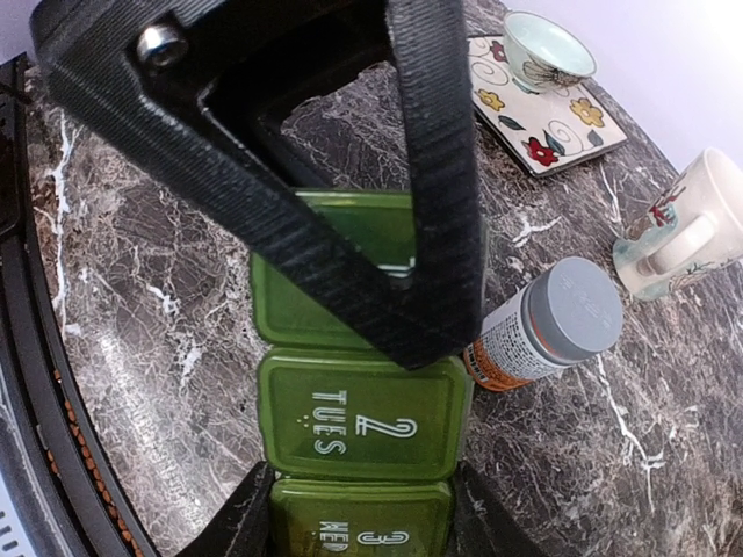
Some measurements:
Between the mug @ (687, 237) and the bottle @ (563, 319), which would max() with key set to pixel x return, the bottle @ (563, 319) or the mug?
a. the bottle
b. the mug

b

Want the mug farther from the image centre? Push it from which side, right or left?
a. left
b. right

a

